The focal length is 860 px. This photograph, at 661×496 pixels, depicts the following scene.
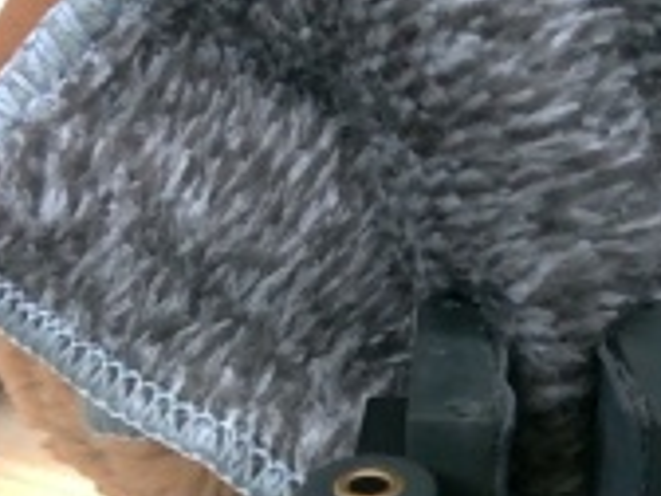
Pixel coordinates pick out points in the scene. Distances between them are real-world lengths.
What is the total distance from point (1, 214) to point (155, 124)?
19 millimetres

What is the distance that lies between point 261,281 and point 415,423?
1.15 inches

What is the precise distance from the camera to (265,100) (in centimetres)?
9.3

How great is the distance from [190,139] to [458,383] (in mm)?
39

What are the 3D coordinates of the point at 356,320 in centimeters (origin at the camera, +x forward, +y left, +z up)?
(9.7, -0.3, -0.8)

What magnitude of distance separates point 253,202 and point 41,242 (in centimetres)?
2.3

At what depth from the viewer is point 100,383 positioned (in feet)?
0.317

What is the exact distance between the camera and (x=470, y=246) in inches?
3.45

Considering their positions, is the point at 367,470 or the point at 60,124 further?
the point at 60,124

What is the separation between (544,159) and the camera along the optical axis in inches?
3.26

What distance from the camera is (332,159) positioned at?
93mm

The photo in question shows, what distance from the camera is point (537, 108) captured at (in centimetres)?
8.2

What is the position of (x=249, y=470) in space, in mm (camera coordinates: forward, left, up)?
(96, 9, -25)

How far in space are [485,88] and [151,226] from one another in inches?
1.52

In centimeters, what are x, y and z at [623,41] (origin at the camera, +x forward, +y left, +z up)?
(8.2, -2.9, 2.0)

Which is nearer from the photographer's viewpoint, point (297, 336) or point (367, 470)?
point (367, 470)

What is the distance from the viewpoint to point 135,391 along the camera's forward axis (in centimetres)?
9.7

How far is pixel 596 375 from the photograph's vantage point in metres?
0.087

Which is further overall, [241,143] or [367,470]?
[241,143]

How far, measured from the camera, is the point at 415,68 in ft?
0.275

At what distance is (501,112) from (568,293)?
20 millimetres
